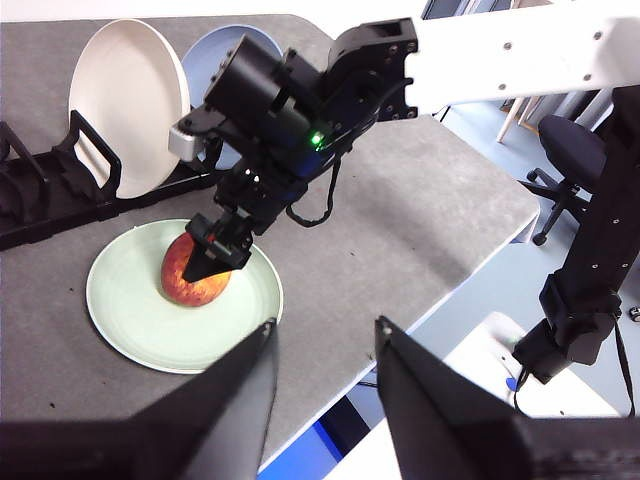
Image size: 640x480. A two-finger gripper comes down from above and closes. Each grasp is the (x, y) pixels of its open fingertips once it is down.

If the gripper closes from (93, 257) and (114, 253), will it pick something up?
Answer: No

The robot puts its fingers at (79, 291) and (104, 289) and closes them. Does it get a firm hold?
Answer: Yes

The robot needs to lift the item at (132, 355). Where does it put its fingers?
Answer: [[74, 288], [110, 289]]

